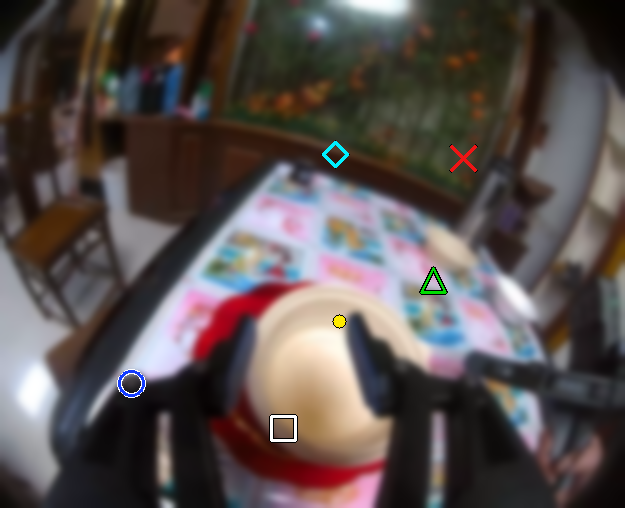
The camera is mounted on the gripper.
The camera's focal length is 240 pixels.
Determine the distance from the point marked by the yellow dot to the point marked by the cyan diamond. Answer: around 1246 mm
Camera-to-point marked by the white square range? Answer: around 117 mm
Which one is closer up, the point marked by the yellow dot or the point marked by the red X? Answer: the point marked by the yellow dot
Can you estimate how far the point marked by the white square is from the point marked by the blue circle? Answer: around 94 mm
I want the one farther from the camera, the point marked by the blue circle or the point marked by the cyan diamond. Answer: the point marked by the cyan diamond
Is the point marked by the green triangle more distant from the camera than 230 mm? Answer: yes
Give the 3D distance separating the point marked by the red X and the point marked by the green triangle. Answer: around 1347 mm
